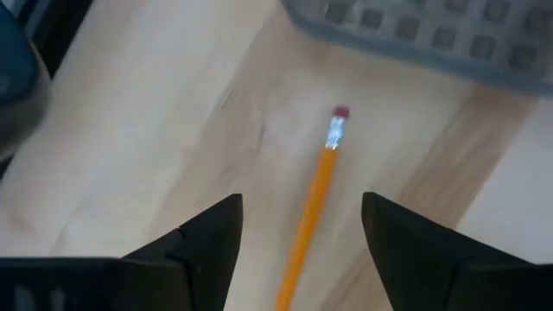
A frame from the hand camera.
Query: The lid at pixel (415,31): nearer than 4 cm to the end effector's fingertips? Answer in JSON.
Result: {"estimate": false}
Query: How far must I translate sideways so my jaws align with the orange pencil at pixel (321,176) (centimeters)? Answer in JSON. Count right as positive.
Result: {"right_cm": 1.2}
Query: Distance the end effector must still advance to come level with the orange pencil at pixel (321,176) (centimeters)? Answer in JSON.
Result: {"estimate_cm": 3.3}
